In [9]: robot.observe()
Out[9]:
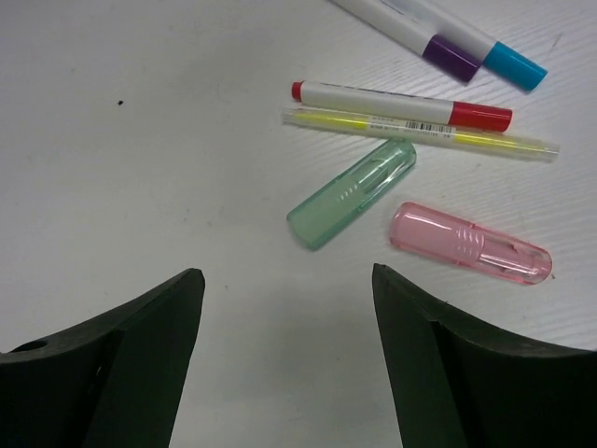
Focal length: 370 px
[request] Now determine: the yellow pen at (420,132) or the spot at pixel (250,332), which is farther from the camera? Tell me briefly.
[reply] The spot at pixel (250,332) is the more distant one.
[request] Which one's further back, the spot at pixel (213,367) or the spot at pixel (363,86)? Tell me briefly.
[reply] The spot at pixel (213,367) is the farther one.
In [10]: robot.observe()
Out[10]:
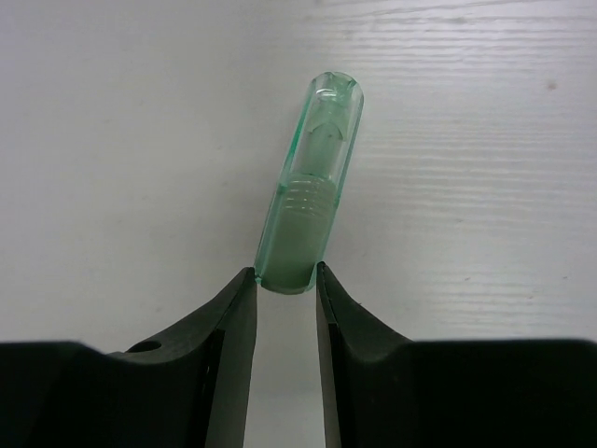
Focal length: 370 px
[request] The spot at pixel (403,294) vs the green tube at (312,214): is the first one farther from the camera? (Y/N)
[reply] Y.
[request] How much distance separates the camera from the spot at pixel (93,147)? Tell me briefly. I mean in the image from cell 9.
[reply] The camera is 27.1 centimeters from the spot at pixel (93,147).
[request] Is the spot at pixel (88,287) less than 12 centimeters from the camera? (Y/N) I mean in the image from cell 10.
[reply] N.
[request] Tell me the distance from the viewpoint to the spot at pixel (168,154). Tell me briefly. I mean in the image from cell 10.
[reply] It's about 18.3 centimeters away.
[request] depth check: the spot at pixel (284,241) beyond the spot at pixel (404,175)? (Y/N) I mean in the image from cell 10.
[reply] N.
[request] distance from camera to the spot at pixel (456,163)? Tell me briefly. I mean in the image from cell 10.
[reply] About 16.2 centimeters.
